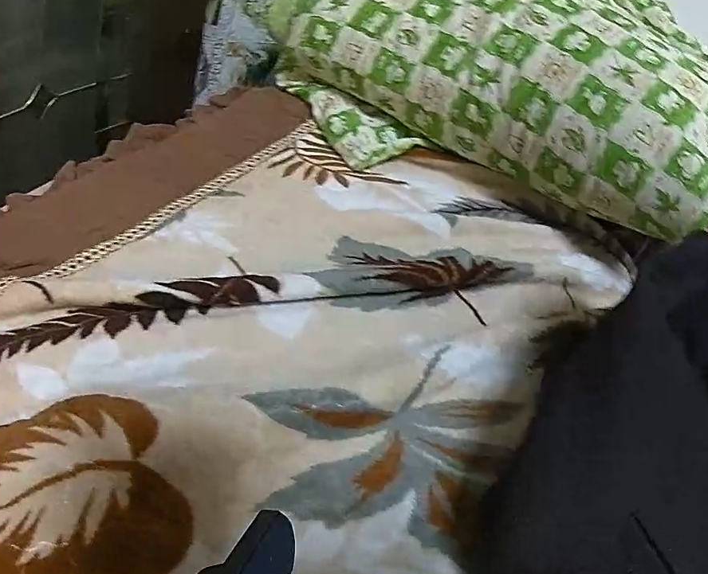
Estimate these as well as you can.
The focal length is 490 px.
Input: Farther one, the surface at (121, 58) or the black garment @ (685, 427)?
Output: the surface at (121, 58)
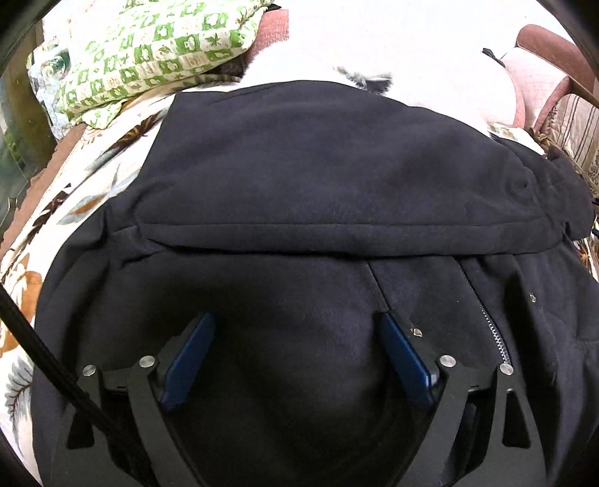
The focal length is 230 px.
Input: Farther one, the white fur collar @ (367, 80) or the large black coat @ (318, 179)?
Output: the white fur collar
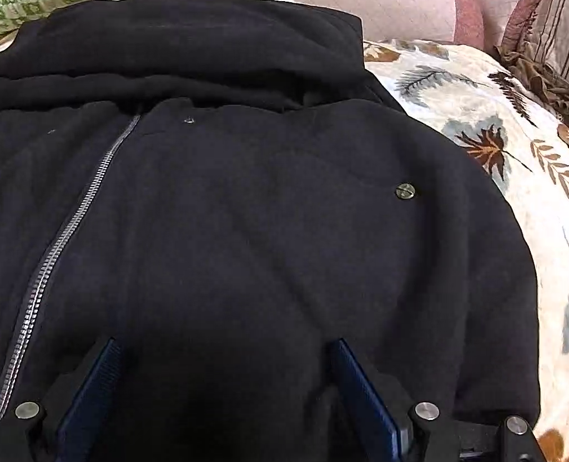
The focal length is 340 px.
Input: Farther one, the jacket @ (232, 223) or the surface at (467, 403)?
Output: the jacket @ (232, 223)
